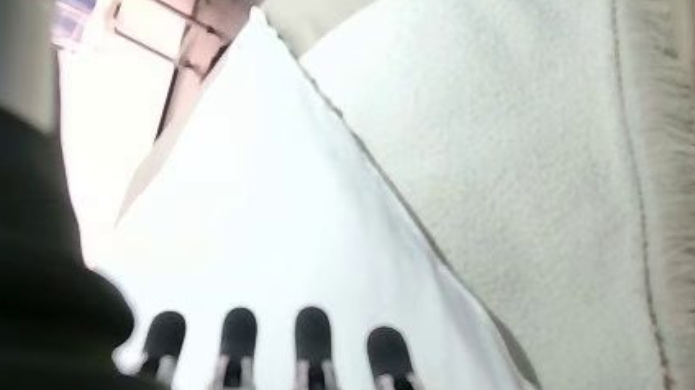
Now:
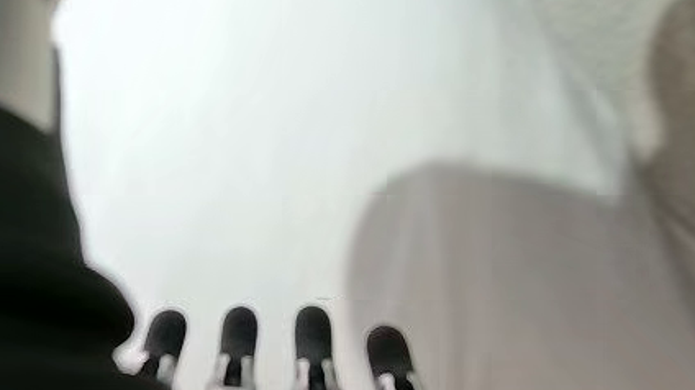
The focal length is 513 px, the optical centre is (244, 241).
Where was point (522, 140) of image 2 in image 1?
[425, 336]
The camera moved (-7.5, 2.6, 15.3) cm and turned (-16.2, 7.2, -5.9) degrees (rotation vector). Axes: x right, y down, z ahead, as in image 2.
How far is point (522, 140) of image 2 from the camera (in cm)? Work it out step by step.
Same point in image 1: (425, 336)
Lens distortion: too large to triangulate
Estimated depth: about 32.5 cm
